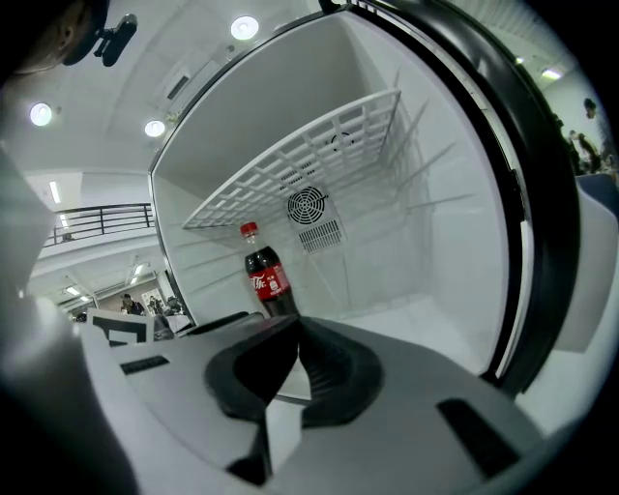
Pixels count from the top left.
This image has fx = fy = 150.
distance the point at (365, 155) to the point at (395, 299) (mm) ... 291
distance from the point at (338, 286) to the point at (415, 246) (mm) ... 180
estimated 3D distance, the point at (221, 196) to the point at (224, 192) (mm) ... 8
the point at (221, 196) depth (mm) ... 185
distance from camera to the point at (224, 192) (mm) ... 187
